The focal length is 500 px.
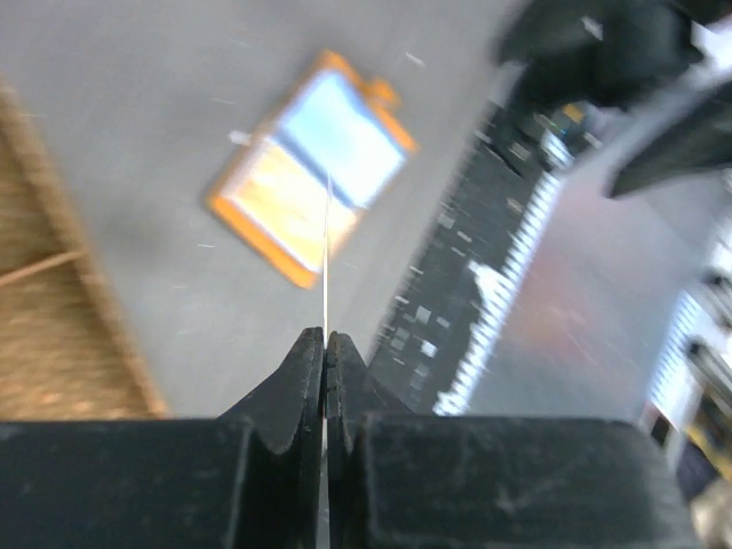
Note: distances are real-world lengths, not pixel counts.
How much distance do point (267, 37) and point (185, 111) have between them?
88 millimetres

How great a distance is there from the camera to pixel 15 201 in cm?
28.1

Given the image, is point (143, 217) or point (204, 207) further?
point (204, 207)

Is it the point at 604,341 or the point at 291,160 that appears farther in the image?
the point at 604,341

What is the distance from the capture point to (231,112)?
13.94 inches

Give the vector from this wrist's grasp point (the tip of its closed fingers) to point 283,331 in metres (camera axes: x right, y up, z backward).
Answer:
(-0.052, -0.026, -0.240)

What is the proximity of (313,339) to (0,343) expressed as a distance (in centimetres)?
25.7

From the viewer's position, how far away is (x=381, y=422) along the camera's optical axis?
0.03 m

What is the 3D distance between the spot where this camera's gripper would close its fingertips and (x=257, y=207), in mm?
230

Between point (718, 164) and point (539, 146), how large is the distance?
0.38 meters

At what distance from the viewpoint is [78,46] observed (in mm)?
295

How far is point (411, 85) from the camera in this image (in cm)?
44.7

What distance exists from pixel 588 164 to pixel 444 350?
29.8 cm

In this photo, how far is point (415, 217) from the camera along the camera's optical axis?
1.507ft

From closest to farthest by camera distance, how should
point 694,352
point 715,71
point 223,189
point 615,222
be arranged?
point 223,189
point 715,71
point 615,222
point 694,352

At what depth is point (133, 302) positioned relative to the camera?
1.060ft

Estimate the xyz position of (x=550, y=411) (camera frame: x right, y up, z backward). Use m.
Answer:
(0.215, -0.160, -0.592)

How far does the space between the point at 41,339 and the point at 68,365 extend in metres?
0.02

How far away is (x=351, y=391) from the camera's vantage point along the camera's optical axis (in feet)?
0.30

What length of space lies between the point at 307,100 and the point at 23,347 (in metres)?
0.26

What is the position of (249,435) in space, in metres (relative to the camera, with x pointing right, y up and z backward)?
(-0.009, -0.012, -0.037)

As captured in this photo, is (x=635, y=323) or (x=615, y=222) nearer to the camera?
(x=615, y=222)

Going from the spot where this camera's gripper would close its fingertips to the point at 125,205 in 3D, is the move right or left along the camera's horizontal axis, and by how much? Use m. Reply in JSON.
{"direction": "left", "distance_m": 0.146}

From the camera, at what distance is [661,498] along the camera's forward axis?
3.2cm

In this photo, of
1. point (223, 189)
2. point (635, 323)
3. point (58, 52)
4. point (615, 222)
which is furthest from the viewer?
point (635, 323)

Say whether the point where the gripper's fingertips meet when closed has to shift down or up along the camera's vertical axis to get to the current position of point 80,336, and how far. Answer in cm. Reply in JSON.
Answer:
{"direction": "down", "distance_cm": 2.2}

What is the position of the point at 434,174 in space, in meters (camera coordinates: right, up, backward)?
(0.063, 0.094, -0.469)
